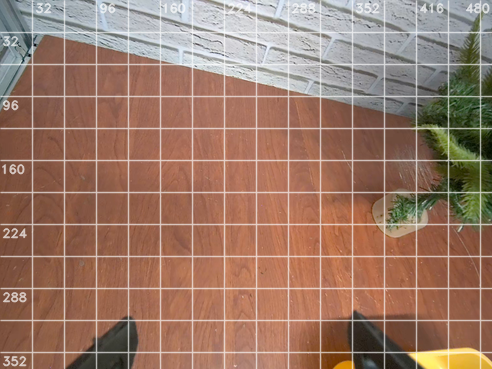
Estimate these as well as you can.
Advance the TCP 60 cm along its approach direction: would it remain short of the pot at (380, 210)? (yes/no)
No
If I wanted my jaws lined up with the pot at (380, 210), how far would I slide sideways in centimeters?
25.8 cm right
